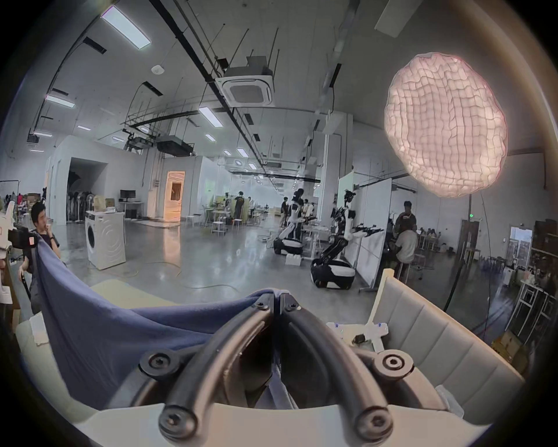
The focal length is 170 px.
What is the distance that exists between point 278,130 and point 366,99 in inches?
158.39

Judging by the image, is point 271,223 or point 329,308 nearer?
point 329,308

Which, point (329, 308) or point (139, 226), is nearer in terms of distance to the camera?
point (329, 308)

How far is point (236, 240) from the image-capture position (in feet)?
15.746

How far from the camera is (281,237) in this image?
398.5 centimetres

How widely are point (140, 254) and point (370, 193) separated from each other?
15.240ft

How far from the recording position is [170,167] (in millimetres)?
6184

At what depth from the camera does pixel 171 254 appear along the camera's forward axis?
288.6cm

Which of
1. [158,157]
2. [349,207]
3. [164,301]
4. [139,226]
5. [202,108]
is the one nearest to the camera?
[164,301]

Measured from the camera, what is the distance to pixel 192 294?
1.738 metres

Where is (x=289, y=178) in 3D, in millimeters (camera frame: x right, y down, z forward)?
(468, -1953, 7002)

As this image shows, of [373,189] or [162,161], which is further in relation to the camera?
[162,161]

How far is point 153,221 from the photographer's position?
5644mm

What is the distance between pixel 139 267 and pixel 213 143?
6524mm

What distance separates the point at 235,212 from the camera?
6.432m

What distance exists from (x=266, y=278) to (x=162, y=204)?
640.0 cm

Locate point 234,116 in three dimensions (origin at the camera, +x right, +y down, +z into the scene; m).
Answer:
(-1.300, -3.099, 4.007)

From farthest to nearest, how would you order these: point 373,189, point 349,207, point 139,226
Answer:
point 139,226
point 373,189
point 349,207

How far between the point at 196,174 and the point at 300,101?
196.83 inches

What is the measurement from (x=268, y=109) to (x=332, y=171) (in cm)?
339.4

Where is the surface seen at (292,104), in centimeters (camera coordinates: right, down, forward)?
(48.7, -422.5, 489.0)

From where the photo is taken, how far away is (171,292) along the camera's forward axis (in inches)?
64.88

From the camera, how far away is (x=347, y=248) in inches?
147.96
